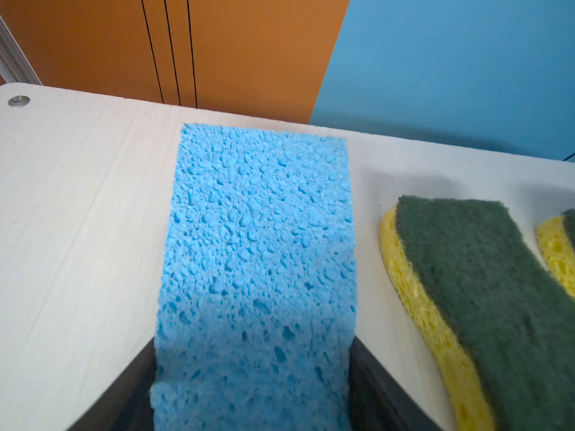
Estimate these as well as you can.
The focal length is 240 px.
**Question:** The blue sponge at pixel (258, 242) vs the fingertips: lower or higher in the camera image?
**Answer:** In the camera image, the blue sponge at pixel (258, 242) appears higher than the fingertips.

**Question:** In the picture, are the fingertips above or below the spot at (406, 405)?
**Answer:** In the picture, the fingertips are above the spot at (406, 405).

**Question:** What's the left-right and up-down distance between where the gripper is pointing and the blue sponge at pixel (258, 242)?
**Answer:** Move 0.1 centimeters right and 3.6 centimeters up to align with the blue sponge at pixel (258, 242).

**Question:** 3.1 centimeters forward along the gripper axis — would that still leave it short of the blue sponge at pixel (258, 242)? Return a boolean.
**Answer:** false

